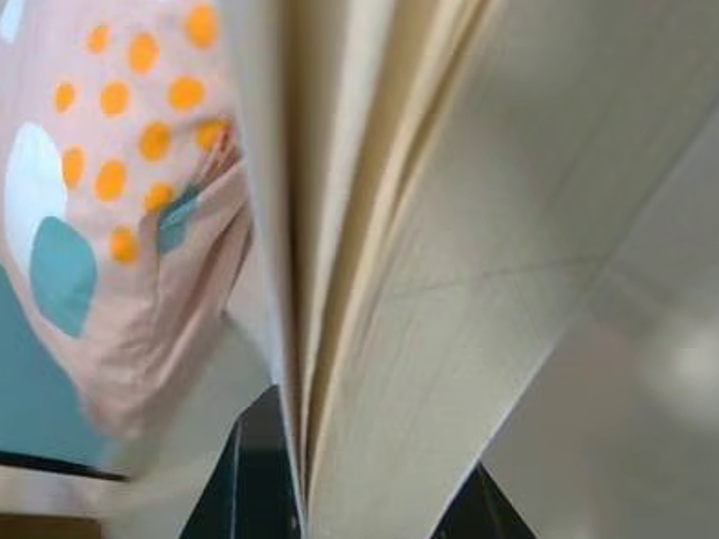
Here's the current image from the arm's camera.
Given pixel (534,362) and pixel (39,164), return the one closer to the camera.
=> pixel (534,362)
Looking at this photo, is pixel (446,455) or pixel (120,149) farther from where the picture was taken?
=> pixel (120,149)
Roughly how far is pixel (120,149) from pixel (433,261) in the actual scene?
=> approx. 28.7 centimeters
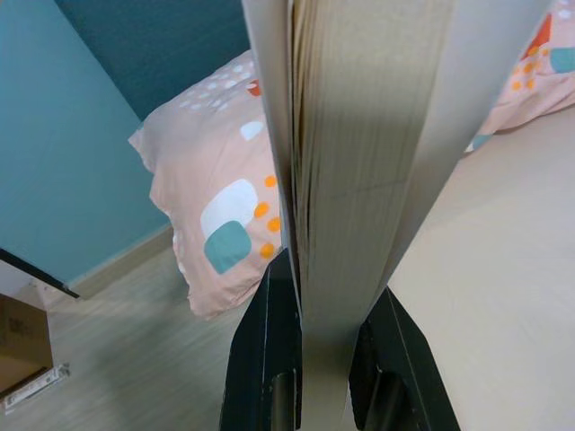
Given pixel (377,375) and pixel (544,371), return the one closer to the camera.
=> pixel (377,375)
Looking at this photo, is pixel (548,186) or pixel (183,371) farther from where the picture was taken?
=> pixel (183,371)
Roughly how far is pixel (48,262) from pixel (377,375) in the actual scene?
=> approx. 101.8 centimeters
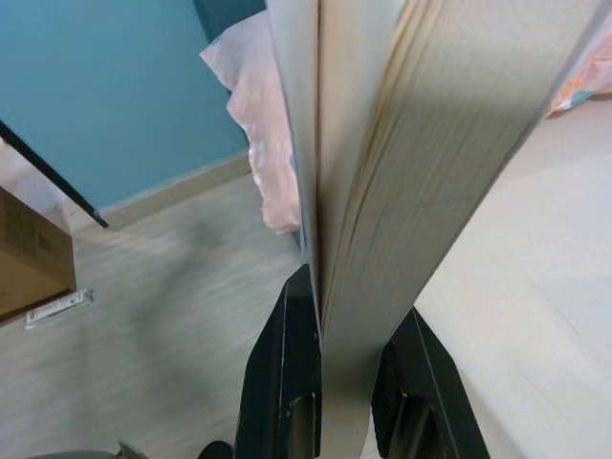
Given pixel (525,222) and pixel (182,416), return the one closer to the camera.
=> pixel (525,222)
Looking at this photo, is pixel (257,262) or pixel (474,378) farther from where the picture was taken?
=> pixel (257,262)
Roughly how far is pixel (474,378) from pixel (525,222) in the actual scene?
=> approx. 15.2 centimeters
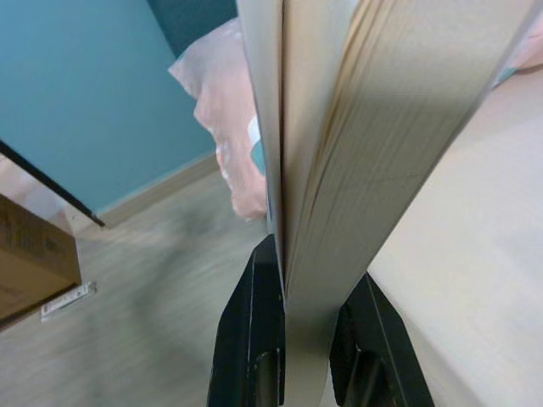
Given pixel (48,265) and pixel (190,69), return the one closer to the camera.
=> pixel (190,69)
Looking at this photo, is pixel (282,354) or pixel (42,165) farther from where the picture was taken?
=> pixel (42,165)
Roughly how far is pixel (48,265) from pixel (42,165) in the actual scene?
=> approx. 25.8 centimeters
